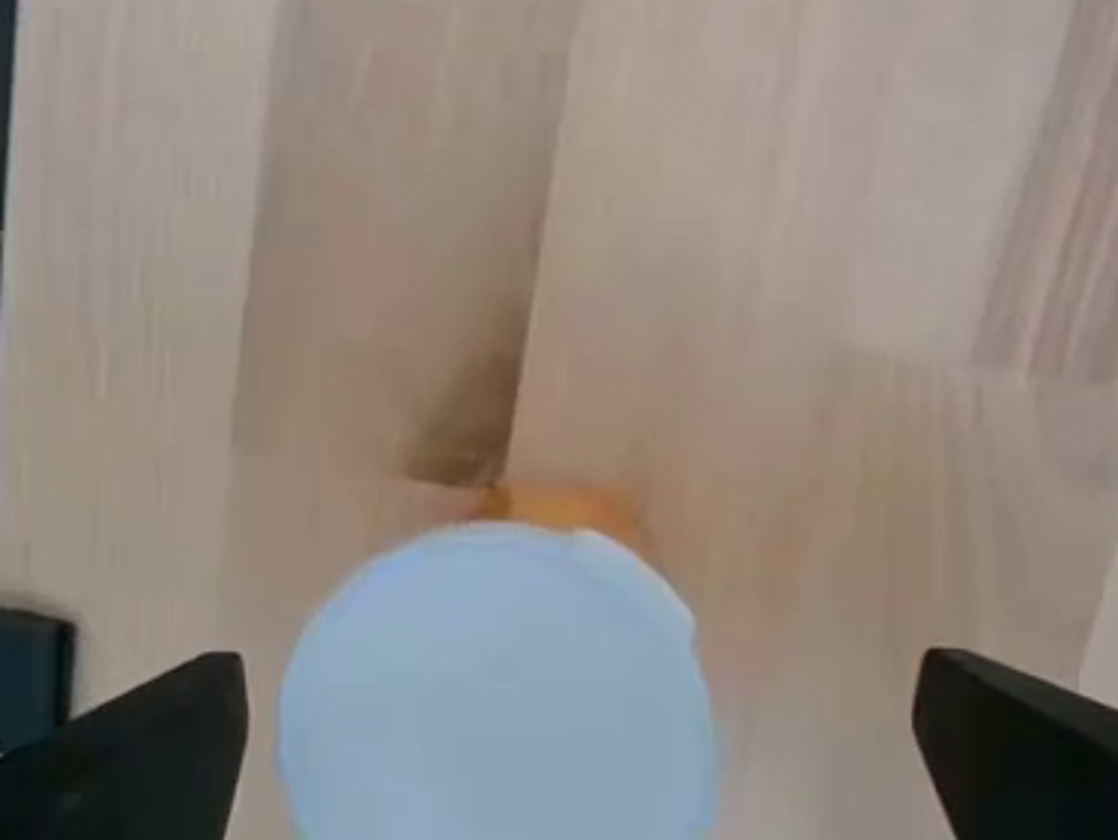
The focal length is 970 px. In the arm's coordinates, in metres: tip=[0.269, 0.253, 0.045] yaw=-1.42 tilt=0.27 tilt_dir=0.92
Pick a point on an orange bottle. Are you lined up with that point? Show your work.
Orange bottle: pixel (488, 736)
Spot straight below the gripper: (578, 687)
Gap right in the picture ~ -0.009 m
Gap up in the picture ~ -0.003 m
Picture right, in the arm's axes = (cos(yaw), sin(yaw)) = (cos(-1.42), sin(-1.42)) = (0.150, -0.989)
Picture up, in the arm's axes = (-sin(yaw), cos(yaw)) = (0.989, 0.150)
Move = gap right * picture right + gap up * picture up = -0.009 * (0.150, -0.989) + (-0.003) * (0.989, 0.150) = (-0.004, 0.008) m
Target = tip + move = (0.269, 0.253) + (-0.004, 0.008) = (0.265, 0.261) m
Distance to move = sqrt((-0.004)**2 + 0.008**2) = 0.009 m
Lined up (within 0.02 m)? 0.009 < 0.02, so yes
